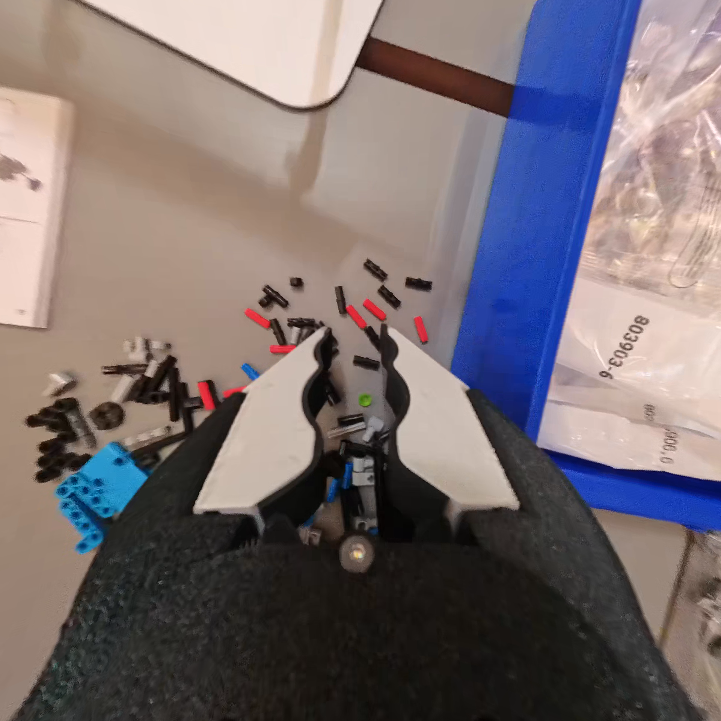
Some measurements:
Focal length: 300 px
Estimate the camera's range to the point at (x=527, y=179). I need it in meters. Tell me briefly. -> Relative to the camera, the point at (x=527, y=179) sits at a depth of 0.14 meters.
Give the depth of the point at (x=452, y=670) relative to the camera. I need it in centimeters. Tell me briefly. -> The point at (x=452, y=670) has a depth from the camera of 4 centimeters.
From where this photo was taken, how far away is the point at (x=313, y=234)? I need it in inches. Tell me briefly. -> The point at (x=313, y=234) appears at a camera distance of 7 inches.
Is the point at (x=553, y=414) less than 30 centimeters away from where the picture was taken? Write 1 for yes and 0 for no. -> 1
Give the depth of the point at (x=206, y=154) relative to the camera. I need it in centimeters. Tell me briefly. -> Measured from the camera, the point at (x=206, y=154) is 18 centimeters away.
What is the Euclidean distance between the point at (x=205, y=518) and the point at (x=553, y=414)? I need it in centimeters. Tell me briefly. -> As the crow flies, the point at (x=205, y=518) to the point at (x=553, y=414) is 16 centimeters.
